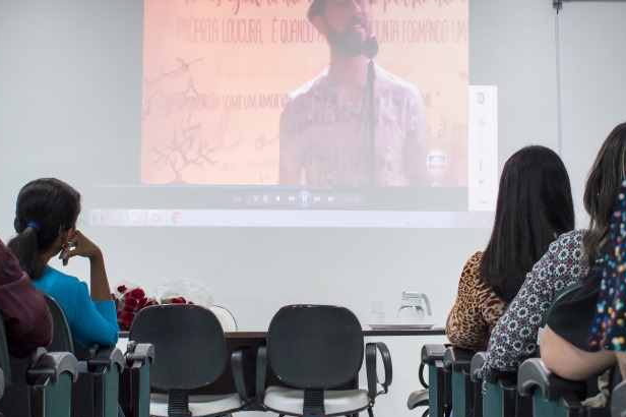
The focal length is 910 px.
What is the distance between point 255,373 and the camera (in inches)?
167

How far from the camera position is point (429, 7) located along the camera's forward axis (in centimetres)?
497

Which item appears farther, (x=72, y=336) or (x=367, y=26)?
(x=367, y=26)

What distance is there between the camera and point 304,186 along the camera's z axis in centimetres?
487

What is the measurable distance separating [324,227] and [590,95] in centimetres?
161

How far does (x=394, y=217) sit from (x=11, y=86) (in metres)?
2.19

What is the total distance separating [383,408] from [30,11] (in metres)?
2.86

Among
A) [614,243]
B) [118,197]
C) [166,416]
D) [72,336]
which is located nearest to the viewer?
[614,243]

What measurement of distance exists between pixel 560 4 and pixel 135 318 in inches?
113

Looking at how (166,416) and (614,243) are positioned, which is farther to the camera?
(166,416)

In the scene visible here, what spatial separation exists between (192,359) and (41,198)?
1446mm

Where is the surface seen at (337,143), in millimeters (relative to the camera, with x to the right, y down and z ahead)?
(132, -344, 4883)

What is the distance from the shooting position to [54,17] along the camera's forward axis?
16.2ft

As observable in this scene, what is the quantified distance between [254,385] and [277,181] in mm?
1139

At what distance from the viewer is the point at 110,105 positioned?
4.90 meters

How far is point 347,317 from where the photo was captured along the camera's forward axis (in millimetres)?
3822

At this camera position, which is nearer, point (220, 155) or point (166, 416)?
point (166, 416)

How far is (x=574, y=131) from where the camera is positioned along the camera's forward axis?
4978mm

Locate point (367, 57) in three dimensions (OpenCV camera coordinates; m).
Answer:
(0.29, -0.81, 4.93)

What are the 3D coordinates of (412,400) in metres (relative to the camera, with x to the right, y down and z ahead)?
(0.42, 0.81, 3.85)

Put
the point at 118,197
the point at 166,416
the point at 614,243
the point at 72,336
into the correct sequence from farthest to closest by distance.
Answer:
the point at 118,197 > the point at 166,416 > the point at 72,336 > the point at 614,243

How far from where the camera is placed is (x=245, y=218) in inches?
191

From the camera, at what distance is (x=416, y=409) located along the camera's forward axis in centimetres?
485
